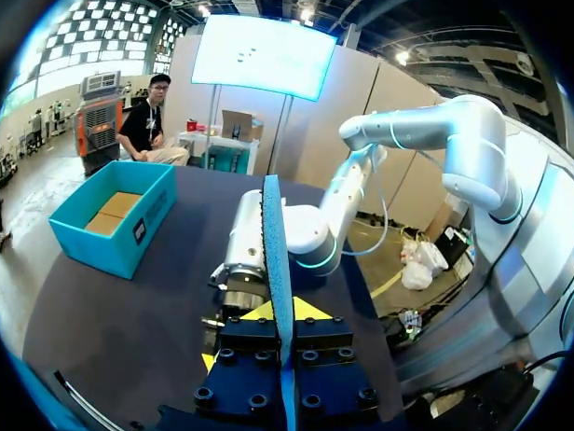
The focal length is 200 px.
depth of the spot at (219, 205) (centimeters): 68
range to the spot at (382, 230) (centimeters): 238
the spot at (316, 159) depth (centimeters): 204
